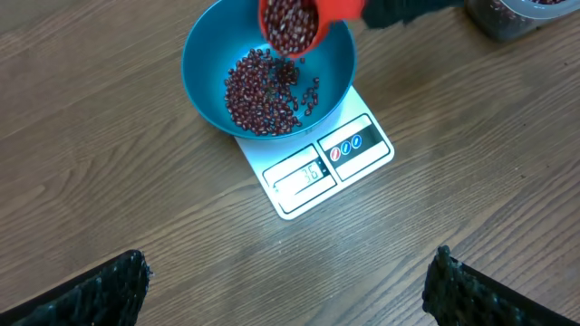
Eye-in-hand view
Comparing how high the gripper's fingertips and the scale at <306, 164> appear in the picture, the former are lower.
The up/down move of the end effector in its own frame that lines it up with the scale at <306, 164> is 3.0 in down.
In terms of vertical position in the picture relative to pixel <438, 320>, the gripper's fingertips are further up.
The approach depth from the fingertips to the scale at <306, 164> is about 9.1 in.
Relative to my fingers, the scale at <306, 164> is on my right.
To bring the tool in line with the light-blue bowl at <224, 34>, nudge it left.
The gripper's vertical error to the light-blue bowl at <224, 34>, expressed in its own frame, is 2.3 in up.
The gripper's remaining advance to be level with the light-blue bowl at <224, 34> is 11.0 in.
